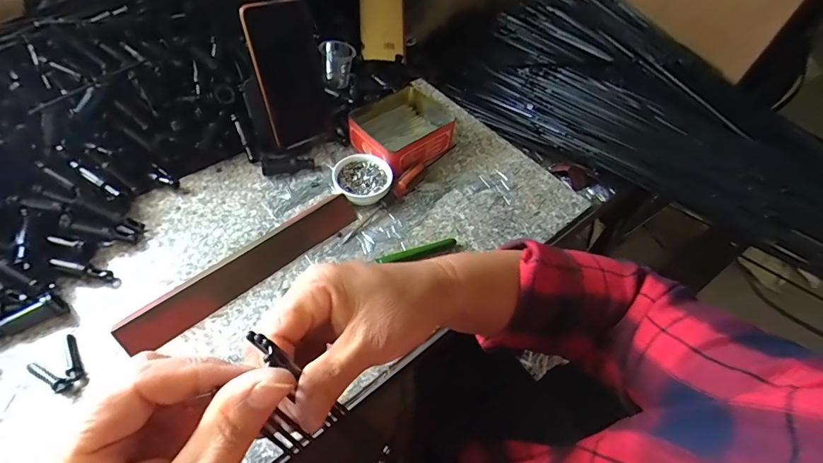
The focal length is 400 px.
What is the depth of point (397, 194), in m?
0.48
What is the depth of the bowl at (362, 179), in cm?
50.8
